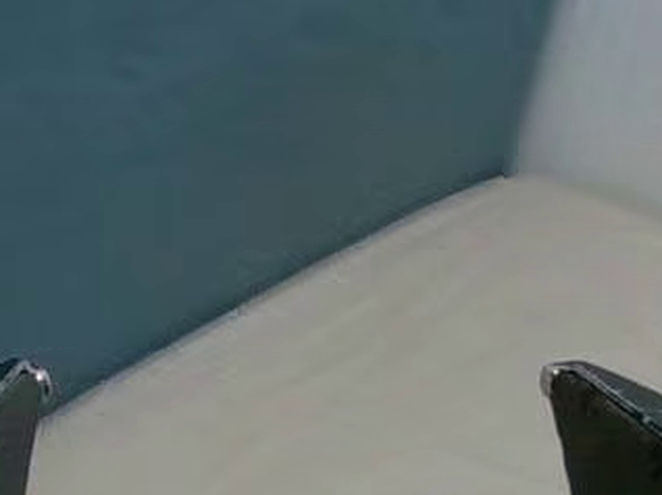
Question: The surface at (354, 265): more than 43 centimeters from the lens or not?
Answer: Yes.

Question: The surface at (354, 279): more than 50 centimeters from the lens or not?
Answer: Yes.

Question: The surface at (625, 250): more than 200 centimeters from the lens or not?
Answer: No.

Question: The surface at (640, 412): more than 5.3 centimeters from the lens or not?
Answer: Yes.

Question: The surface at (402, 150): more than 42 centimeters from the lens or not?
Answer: Yes.

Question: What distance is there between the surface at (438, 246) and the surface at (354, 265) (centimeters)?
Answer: 10.7 centimeters.

